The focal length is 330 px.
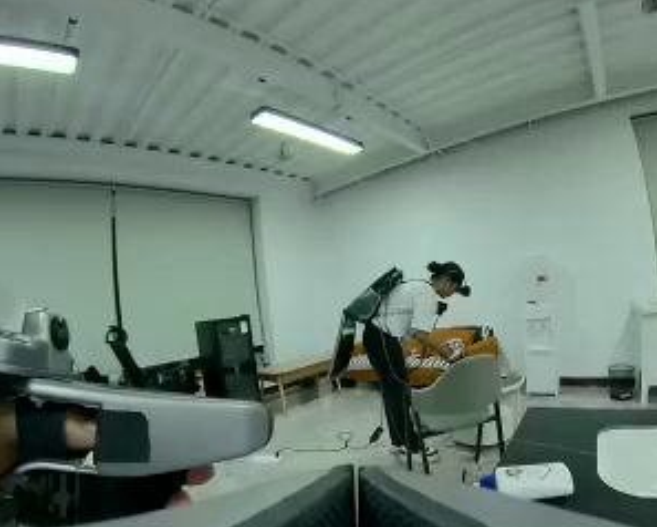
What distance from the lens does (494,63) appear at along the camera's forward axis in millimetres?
2492

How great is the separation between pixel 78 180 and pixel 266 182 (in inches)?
89.03

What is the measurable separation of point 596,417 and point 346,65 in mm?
2817

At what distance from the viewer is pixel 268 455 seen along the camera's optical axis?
2.322 meters

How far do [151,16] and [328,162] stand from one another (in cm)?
291.6

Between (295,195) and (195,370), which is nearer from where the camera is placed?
(195,370)

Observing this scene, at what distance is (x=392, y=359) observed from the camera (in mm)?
1911

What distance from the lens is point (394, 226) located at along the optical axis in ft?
13.557

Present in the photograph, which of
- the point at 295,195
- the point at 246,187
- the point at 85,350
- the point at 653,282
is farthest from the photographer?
the point at 295,195

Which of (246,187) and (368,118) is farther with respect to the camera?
(246,187)

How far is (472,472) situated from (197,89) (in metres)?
3.523

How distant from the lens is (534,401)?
100.00 inches

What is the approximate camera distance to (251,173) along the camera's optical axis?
14.242 ft

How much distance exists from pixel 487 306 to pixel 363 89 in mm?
2508

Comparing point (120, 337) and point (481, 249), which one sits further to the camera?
point (481, 249)

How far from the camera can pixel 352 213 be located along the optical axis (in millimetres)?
4562

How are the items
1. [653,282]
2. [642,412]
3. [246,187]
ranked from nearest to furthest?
1. [642,412]
2. [653,282]
3. [246,187]

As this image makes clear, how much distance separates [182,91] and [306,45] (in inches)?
44.59

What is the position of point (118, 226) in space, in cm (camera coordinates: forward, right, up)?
(339.1, -229.3, 43.4)

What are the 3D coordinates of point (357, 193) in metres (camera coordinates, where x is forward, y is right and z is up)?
(4.530, 0.384, 0.952)

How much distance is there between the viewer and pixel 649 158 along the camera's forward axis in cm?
233.9

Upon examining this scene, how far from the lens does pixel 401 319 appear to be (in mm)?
1905

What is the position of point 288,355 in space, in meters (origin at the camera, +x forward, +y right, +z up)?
(4.424, -0.552, -1.243)
